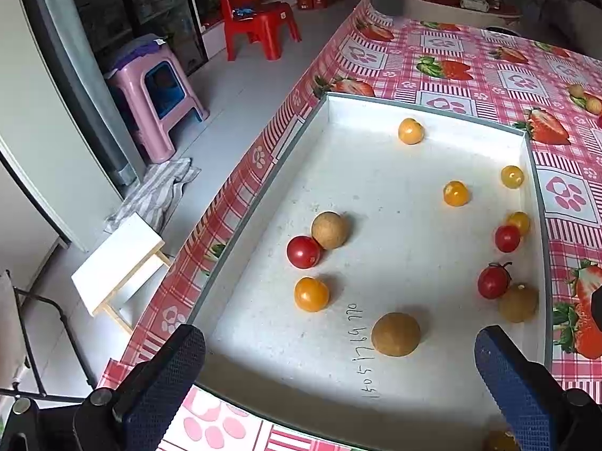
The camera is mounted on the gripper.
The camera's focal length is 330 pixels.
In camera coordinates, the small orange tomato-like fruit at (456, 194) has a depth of 24.7 centimeters.
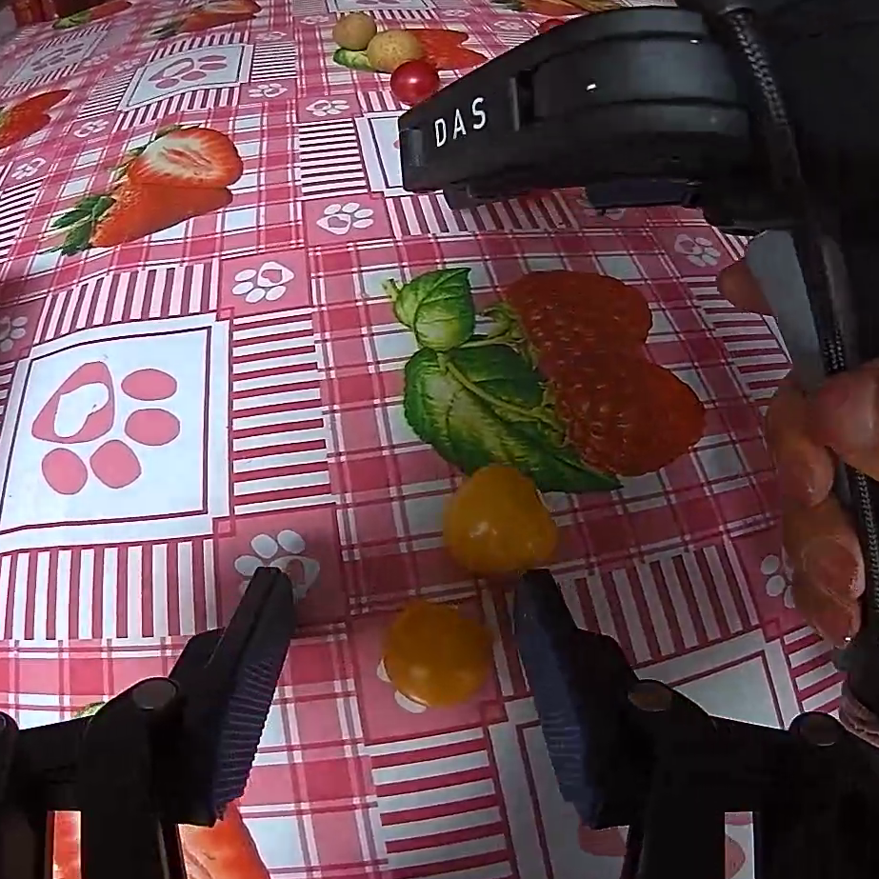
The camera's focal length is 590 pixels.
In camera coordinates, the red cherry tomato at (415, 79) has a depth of 23.3 centimeters.
